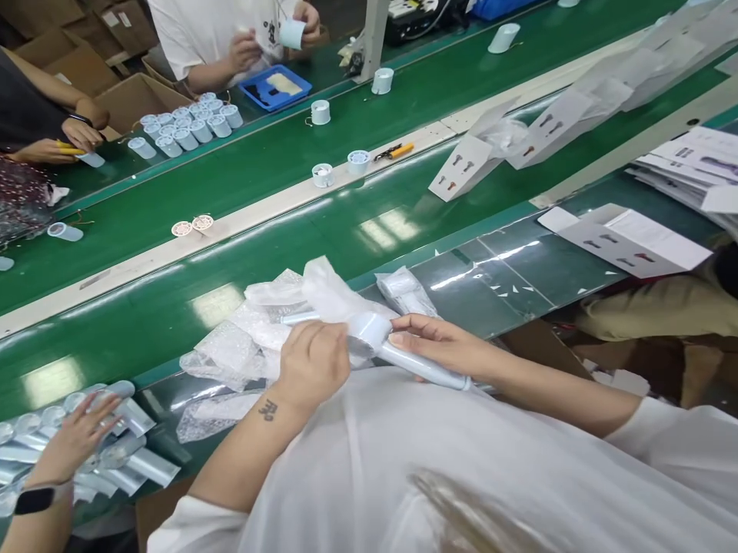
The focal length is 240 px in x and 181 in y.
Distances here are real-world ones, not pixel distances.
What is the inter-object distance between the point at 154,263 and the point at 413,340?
2.170 ft

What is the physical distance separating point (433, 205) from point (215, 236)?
59.4cm

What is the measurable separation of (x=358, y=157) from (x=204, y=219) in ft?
1.465

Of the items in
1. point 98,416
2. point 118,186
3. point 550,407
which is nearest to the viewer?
point 550,407

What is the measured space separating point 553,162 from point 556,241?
1.038ft

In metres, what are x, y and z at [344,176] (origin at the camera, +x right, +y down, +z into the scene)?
(-0.070, -0.361, 0.669)

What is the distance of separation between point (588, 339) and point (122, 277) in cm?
206.1

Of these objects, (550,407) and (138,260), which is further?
(138,260)

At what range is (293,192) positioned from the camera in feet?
2.095

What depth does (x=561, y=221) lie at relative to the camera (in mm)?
700

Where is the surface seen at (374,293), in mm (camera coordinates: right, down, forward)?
(8, 52, 583)

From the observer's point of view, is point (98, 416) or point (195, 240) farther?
point (195, 240)

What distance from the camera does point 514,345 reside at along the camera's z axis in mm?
1319

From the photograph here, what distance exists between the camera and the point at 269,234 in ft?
1.935

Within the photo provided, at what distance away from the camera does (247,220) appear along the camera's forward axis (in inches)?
23.87

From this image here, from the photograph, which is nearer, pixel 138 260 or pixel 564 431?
pixel 564 431

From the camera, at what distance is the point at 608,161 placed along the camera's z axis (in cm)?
57.9

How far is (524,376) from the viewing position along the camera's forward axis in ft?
0.941

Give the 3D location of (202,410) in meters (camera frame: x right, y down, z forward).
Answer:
(-0.348, 0.382, 0.438)

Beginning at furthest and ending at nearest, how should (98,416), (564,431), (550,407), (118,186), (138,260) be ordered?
(118,186)
(138,260)
(98,416)
(550,407)
(564,431)

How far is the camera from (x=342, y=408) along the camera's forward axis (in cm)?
28.4

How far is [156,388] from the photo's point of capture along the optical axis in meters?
0.488

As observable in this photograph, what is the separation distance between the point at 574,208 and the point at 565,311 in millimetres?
517
